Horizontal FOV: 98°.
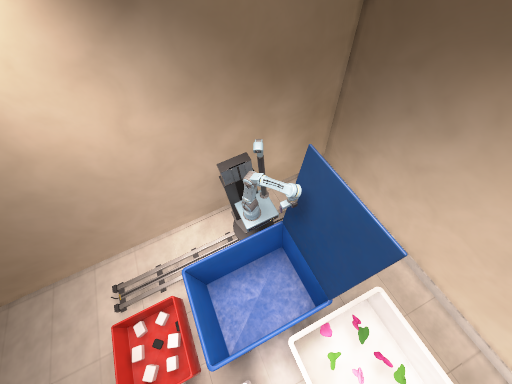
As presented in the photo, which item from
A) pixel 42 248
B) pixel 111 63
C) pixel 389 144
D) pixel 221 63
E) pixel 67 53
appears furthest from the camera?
pixel 42 248

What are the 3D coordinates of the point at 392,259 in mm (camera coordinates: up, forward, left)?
(-277, 909, -560)

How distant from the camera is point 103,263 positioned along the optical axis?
2.53 m

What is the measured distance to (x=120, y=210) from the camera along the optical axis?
6.755 ft

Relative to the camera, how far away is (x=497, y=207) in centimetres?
131.5

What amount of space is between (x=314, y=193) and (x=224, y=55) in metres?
1.04

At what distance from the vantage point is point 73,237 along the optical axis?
2.06 m

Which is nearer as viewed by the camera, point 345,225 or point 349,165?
point 345,225

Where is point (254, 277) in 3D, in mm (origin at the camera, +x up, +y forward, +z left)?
(-879, 2276, 15)

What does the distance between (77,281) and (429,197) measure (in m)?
3.52

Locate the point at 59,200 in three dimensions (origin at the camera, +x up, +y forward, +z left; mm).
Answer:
(-65, 1697, 1506)

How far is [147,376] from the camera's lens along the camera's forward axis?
1.86 metres

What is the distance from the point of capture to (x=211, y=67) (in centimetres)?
144.0

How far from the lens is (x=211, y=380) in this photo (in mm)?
1890

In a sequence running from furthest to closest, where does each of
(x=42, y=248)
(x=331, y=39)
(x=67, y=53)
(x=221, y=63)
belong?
(x=42, y=248) > (x=331, y=39) > (x=221, y=63) > (x=67, y=53)

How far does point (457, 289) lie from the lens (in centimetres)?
182.6

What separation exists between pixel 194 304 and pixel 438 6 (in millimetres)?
2354

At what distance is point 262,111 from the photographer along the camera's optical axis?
6.236 ft

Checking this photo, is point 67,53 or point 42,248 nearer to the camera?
point 67,53

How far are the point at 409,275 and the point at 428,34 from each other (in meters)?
2.03

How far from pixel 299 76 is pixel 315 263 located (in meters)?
1.46

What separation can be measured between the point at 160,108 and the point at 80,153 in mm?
618

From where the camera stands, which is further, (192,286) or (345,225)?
(192,286)
